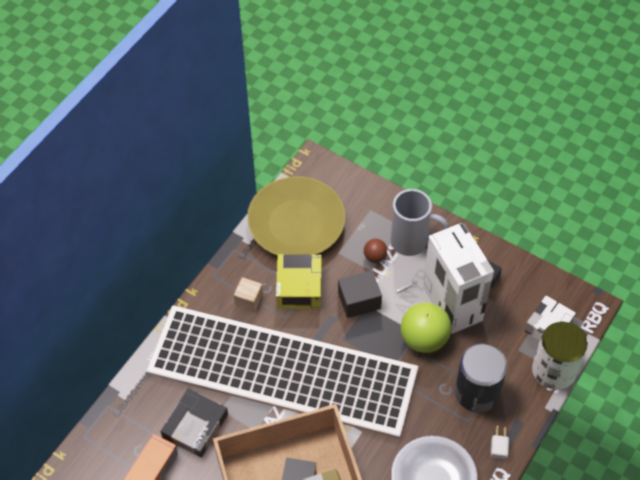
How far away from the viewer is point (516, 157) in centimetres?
313.9

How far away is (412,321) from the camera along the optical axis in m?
1.961

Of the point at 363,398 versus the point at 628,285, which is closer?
the point at 363,398

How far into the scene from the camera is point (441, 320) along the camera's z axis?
77.19 inches

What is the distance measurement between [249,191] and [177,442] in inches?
29.56

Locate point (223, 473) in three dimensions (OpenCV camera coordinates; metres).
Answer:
(-0.148, 0.357, 1.817)

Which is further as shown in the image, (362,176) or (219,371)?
(362,176)

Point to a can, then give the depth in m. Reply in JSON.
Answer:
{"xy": [480, 377], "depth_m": 1.862}

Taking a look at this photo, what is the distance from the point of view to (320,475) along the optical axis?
69.68 inches

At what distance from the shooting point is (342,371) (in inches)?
77.77

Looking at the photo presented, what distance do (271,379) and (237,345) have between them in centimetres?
8.8

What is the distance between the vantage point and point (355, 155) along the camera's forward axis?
10.325 feet

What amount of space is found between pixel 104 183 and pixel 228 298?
298 mm

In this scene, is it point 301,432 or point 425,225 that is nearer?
point 301,432

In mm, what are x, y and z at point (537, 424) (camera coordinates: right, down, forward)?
(355, 301, 1937)

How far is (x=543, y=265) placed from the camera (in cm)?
210.0

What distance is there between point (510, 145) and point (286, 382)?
1.410m

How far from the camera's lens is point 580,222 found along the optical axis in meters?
3.027

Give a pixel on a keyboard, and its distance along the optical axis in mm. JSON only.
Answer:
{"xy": [283, 370], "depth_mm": 1975}
